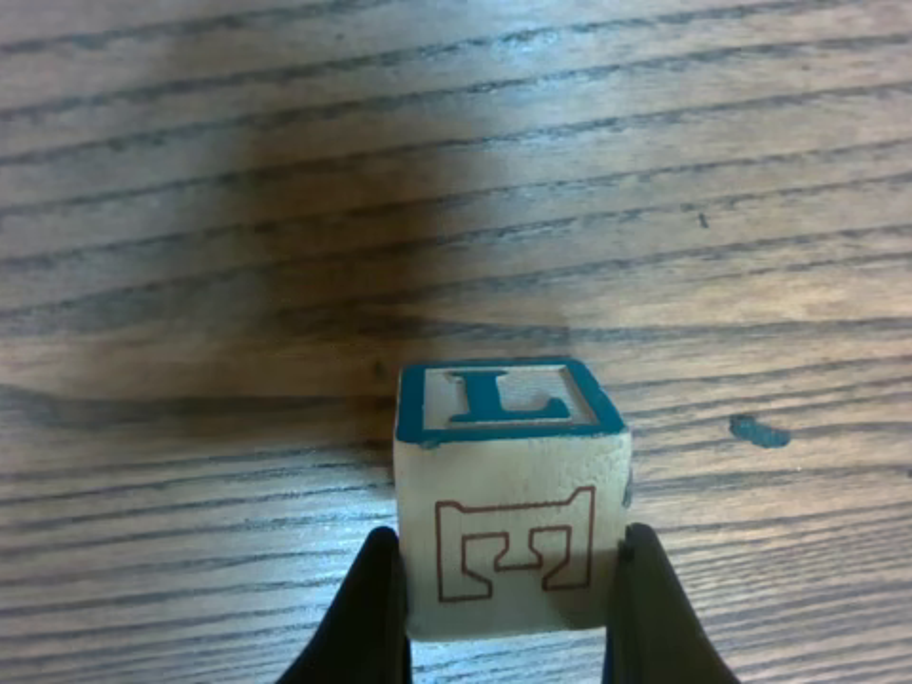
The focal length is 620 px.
Width-wise, the block comes in at 3 centimeters.
